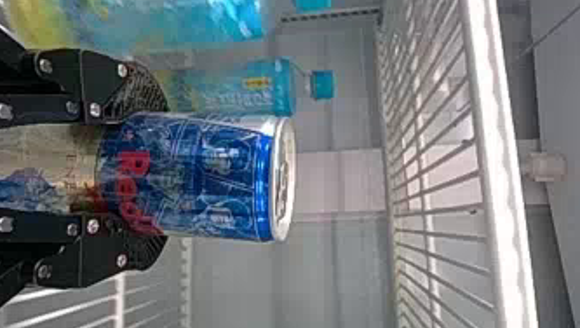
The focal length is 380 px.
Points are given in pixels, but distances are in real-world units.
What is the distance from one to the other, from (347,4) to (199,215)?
17.72 inches

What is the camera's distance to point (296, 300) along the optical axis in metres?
0.503

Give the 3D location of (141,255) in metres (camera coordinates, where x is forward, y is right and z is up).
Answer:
(0.161, -0.064, -0.039)

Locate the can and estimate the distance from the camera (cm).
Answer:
(199, 177), 13.5 cm

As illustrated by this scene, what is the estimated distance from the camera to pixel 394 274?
1.571 feet

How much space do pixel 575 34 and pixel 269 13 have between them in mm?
376

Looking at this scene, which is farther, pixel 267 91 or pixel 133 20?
pixel 267 91

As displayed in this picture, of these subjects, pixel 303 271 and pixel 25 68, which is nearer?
pixel 25 68

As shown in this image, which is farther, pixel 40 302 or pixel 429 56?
pixel 40 302

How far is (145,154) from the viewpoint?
0.140m

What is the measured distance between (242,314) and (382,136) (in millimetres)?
307

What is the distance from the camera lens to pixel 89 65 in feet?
0.426

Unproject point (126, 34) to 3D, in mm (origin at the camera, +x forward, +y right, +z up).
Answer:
(239, -104, 83)

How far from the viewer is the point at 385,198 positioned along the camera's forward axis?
0.501 meters

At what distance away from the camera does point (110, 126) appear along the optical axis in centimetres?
14.8

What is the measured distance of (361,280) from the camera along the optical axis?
499 millimetres

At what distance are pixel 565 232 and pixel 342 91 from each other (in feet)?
1.076

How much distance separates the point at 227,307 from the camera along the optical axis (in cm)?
50.9
